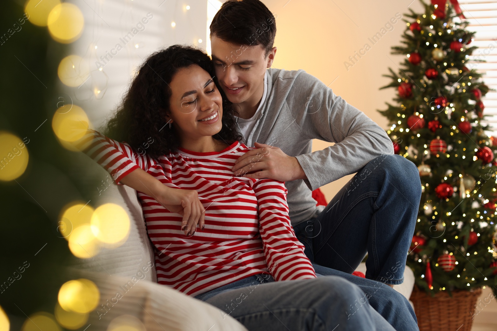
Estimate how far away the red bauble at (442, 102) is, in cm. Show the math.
Edges: (435, 104), (446, 99)
True span ≈ 7.3 cm
Apparent span = √((446 - 435)² + (104 - 99)²) = 12 px
Focal length ≈ 390 px
Depth = focal length × true span / apparent span = 390 × 7.3 / 12 = 237.2 cm
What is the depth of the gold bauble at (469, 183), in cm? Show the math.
Edges: (468, 174), (468, 189)
True span ≈ 8.6 cm
Apparent span = 189 - 174 = 15 px
Depth = focal length × true span / apparent span = 390 × 8.6 / 15 = 223.6 cm
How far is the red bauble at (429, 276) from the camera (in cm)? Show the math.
Edges: (426, 262), (431, 288)
True span ≈ 14.8 cm
Apparent span = √((431 - 426)² + (288 - 262)²) = 26 px
Depth = focal length × true span / apparent span = 390 × 14.8 / 26 = 222.0 cm
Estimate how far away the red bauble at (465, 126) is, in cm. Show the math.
Edges: (458, 127), (472, 127)
True span ≈ 7.6 cm
Apparent span = 472 - 458 = 14 px
Depth = focal length × true span / apparent span = 390 × 7.6 / 14 = 211.7 cm
